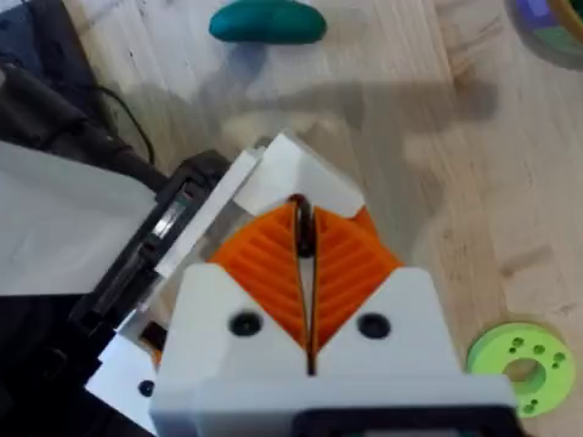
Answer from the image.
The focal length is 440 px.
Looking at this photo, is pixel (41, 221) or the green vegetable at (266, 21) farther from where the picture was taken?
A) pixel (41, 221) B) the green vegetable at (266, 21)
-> B
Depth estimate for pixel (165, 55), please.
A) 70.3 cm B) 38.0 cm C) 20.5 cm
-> B
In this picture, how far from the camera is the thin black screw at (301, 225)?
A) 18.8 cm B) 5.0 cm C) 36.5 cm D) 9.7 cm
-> A
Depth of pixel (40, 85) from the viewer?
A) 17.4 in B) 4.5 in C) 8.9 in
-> C
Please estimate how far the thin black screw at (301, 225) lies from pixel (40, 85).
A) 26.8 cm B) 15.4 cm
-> B
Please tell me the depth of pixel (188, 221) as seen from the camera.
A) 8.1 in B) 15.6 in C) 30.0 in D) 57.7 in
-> A
